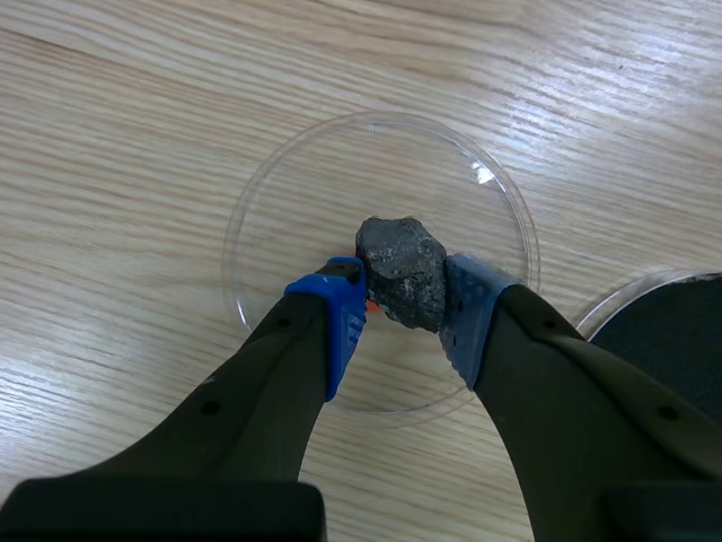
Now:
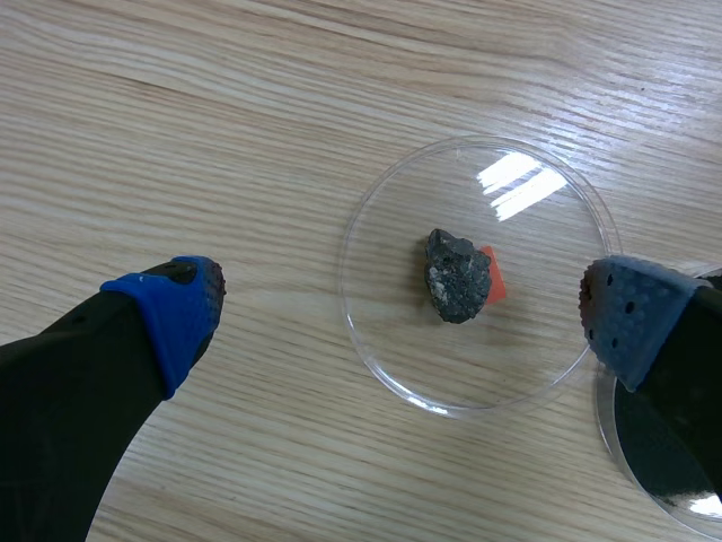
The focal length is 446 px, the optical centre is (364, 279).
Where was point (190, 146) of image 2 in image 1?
[99, 119]
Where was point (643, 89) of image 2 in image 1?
[621, 67]
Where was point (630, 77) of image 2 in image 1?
[607, 52]
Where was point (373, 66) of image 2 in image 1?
[312, 29]
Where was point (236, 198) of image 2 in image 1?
[154, 182]
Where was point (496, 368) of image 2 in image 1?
[441, 377]
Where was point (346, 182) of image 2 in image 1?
[279, 167]
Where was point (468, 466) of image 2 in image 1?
[407, 477]
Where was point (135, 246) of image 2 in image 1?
[42, 235]
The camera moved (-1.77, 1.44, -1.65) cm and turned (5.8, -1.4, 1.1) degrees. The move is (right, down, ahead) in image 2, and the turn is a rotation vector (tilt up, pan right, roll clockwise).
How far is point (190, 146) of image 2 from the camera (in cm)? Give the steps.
In image 1: (99, 119)
Lens distortion: small
With the camera's turn undone = (99, 119) rotated by (-5.8, 1.4, -1.1) degrees = (119, 175)
Shift in x = 119 - 190 = -71 px
Pixels from centre = 119 - 364 = -245 px
Depth = (focal length * move right - pixels from centre * move ahead) / shift = (446 * (-1.77) - (-245) * (-1.65)) / (-71) = (-789.42 - 404.25) / (-71) = -1193.67 / (-71) = 16.8 cm
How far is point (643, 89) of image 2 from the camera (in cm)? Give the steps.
In image 1: (621, 67)
Lens distortion: small
With the camera's turn undone = (621, 67) rotated by (-5.8, 1.4, -1.1) degrees = (621, 113)
Shift in y = 113 - 89 = 24 px
Pixels from centre = 113 - 279 = -166 px
Depth = (focal length * move down - pixels from centre * move ahead) / shift = (446 * 1.44 - (-166) * (-1.65)) / 24 = (642.24 - 273.9) / 24 = 368.34 / 24 = 15.3 cm
